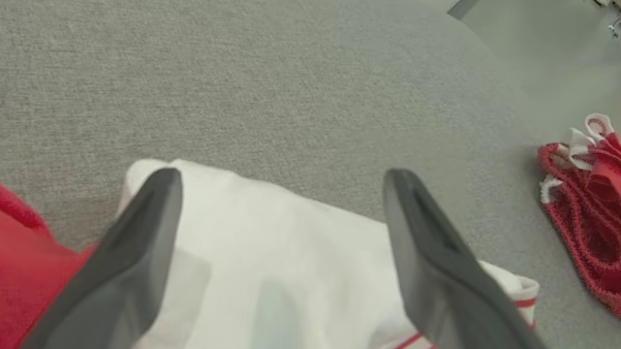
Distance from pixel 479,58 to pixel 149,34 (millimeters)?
352 millimetres.
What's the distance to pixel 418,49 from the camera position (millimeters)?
418 millimetres.
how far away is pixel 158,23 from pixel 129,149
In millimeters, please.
88 millimetres.
